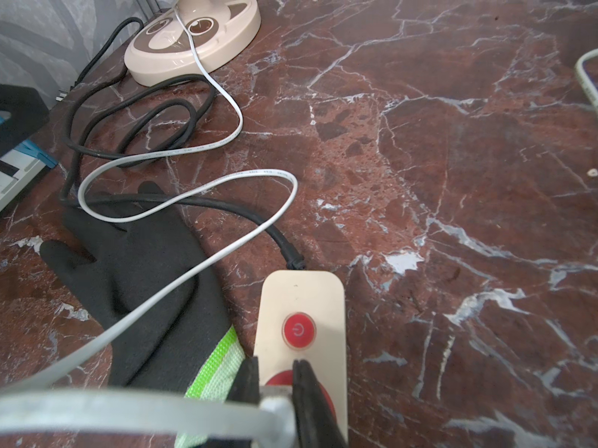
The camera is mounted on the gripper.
distance the black glove near (141,263) to the cream-white power strip near (301,298): 133mm
the cream-white power strip near (301,298) distance from viewpoint: 137mm
depth gap the spot at pixel (397,308) vs the spot at pixel (287,342): 30mm
closer one (the white plug near (277,406), the black glove near (141,263)): The white plug
the spot at pixel (375,374) camera distance: 141mm
lens-to-spot at pixel (25,177) distance: 268mm
the white plug near (277,406) / the spot at pixel (118,338) distance: 145mm
the spot at pixel (510,18) or the spot at pixel (269,291) in front: The spot at pixel (269,291)
